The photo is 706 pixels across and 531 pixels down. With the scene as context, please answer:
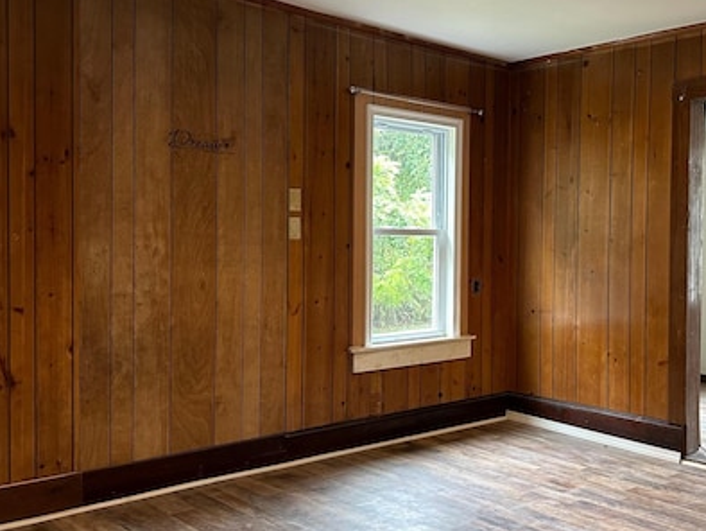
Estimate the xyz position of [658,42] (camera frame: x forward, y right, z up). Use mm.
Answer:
(4537, 1881, 1377)

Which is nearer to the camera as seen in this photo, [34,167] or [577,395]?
[34,167]

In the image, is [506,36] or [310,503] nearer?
[310,503]

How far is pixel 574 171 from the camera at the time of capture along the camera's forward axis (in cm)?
510

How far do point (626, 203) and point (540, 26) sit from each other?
1243 mm

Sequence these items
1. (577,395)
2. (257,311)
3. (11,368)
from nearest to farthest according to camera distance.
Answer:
(11,368) < (257,311) < (577,395)

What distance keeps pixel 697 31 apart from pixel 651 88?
43 centimetres

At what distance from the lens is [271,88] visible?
429 centimetres

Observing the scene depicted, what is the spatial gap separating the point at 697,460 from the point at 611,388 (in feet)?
2.27

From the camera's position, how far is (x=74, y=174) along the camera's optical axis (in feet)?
12.1

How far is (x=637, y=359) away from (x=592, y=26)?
6.81 ft

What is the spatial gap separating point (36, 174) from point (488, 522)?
2.57 meters

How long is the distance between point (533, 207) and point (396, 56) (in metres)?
1.46

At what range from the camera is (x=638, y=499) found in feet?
12.4

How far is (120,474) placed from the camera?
12.6ft

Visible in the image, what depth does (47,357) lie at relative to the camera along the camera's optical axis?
363 cm

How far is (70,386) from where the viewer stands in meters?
3.70

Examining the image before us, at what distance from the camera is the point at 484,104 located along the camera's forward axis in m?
5.38

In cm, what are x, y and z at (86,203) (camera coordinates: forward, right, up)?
(371, -122, 29)

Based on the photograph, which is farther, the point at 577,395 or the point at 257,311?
the point at 577,395

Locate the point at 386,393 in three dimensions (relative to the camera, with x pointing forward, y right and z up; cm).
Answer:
(489, 22, -82)

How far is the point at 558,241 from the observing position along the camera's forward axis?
17.1 feet

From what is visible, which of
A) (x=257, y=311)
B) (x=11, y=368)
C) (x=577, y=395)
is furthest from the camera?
(x=577, y=395)
